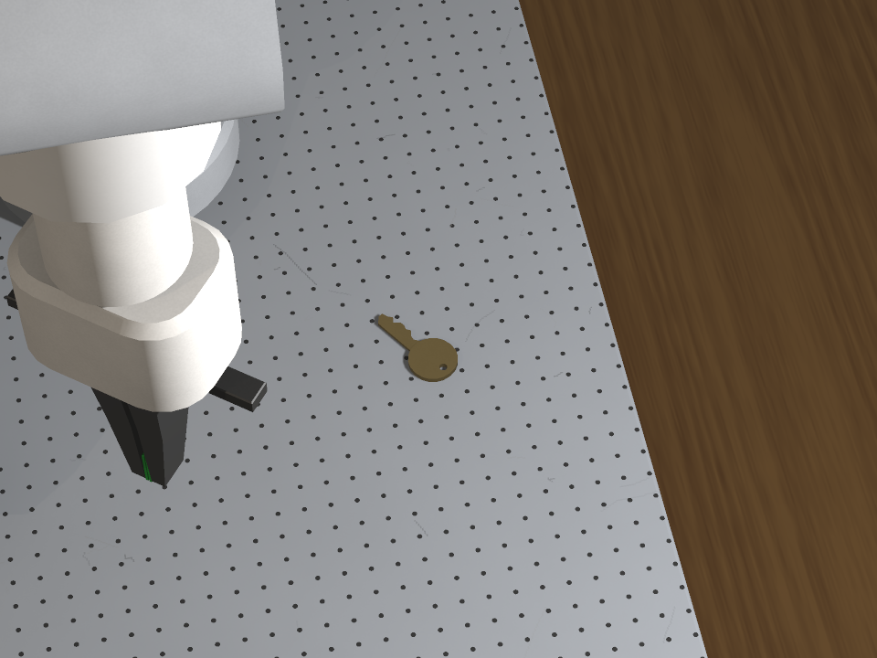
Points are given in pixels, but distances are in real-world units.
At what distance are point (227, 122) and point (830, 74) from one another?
1237mm

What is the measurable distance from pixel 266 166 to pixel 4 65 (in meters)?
0.65

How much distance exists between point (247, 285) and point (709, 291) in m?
1.06

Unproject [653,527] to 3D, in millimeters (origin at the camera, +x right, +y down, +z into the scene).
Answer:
(102, 94, 1222)

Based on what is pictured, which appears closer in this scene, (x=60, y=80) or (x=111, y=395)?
(x=60, y=80)

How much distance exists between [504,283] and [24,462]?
0.843ft

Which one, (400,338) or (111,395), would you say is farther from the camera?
(400,338)

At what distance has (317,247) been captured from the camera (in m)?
1.32

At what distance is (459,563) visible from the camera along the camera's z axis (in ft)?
3.98

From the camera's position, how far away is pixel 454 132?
136.4cm

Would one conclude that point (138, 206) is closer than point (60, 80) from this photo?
No

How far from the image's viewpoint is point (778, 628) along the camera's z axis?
6.926 ft

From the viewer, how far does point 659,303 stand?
2.30 m

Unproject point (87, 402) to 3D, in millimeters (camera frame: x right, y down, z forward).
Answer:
(-173, 36, 1267)

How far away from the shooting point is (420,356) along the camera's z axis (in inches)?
50.28

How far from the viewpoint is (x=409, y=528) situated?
1.22 meters

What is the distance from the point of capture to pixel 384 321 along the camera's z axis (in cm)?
129.1
